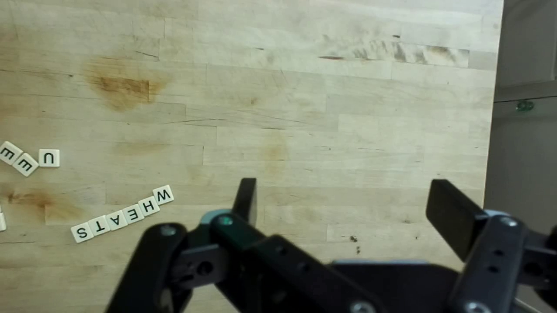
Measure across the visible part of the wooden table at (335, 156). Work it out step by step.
Physical size ~ 53.3 cm
Opposite edges: (61, 156), (487, 156)
Size in the image = 487 - 61 = 426 px
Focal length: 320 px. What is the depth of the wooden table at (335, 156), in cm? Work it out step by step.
Distance from the camera = focal length * physical size / size in the image = 320 * 53.3 / 426 = 40.0 cm
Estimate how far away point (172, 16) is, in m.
0.355
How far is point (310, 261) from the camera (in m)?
0.087
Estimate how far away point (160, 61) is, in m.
0.356
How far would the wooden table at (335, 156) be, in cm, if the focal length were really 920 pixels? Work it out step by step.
Distance from the camera = focal length * physical size / size in the image = 920 * 53.3 / 426 = 115.1 cm
